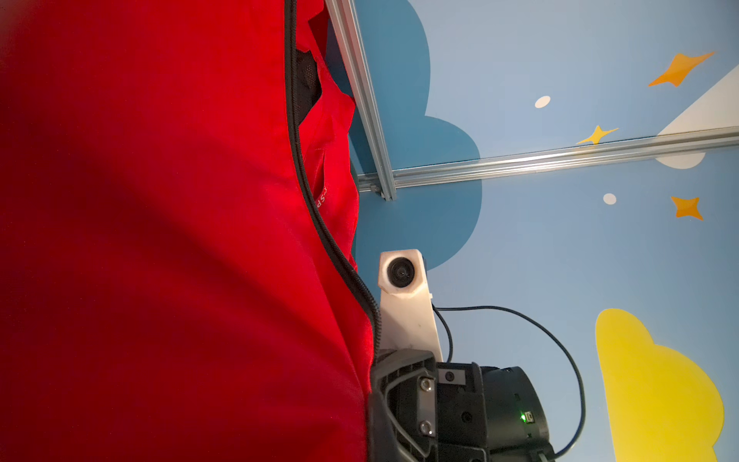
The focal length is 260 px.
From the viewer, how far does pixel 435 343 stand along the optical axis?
0.19m

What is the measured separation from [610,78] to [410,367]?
58.4 cm

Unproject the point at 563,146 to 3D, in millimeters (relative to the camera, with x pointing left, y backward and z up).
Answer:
(-447, -578, 220)

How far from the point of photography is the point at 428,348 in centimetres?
19.5

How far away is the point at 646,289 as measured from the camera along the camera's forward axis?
504 mm

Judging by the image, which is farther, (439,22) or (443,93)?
(443,93)

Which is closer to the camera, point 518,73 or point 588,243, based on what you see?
point 518,73

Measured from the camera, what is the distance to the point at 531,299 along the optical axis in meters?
0.55

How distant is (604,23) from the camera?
1.200 ft

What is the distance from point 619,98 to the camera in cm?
46.3

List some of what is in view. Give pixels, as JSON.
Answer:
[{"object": "jacket", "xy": [160, 240]}]

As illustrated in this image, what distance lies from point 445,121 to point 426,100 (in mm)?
68

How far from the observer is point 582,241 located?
1.814ft

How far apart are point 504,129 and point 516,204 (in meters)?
0.16

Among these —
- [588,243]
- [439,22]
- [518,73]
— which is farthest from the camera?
[588,243]

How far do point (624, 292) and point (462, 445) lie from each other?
58.2 centimetres

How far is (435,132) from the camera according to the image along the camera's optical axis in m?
0.57

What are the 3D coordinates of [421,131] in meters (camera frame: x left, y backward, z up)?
(-0.128, -0.569, 0.248)
